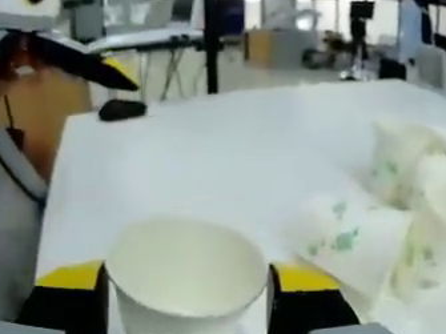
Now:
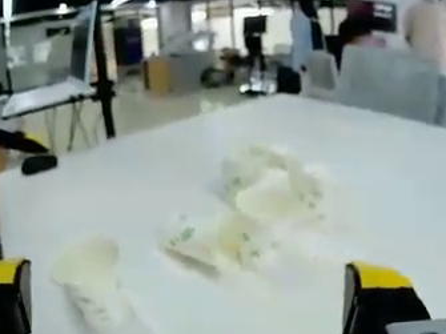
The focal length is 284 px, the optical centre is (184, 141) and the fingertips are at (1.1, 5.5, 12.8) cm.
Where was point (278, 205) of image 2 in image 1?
out of view
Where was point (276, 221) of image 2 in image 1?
out of view
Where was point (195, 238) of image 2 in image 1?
[359, 248]
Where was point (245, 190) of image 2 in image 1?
[428, 180]
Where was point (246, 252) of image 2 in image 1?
[415, 279]
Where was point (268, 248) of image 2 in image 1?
out of view
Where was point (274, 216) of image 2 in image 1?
out of view
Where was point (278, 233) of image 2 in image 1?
out of view
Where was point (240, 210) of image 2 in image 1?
[431, 209]
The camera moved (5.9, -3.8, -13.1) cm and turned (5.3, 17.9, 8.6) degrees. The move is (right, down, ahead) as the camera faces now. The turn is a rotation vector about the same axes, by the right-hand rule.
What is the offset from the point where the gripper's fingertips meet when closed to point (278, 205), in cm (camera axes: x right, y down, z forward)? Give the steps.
In image 1: out of view, so can't triangulate
Depth ≈ 29.6 cm
Right of the camera ≈ 10.4 cm
Down from the camera ≈ 7.0 cm
Offset = (right, down, depth) − fingertips = (10.4, 7.0, 29.6) − (1.1, 5.5, 12.8) = (9.3, 1.5, 16.8) cm
Is that point where the fingertips would close? no
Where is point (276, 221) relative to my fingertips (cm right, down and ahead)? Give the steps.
In image 1: out of view, so can't triangulate
Depth ≈ 27.7 cm
Right of the camera ≈ 9.6 cm
Down from the camera ≈ 8.4 cm
Offset = (right, down, depth) − fingertips = (9.6, 8.4, 27.7) − (1.1, 5.5, 12.8) = (8.5, 2.9, 14.9) cm
Is that point where the fingertips would close? no
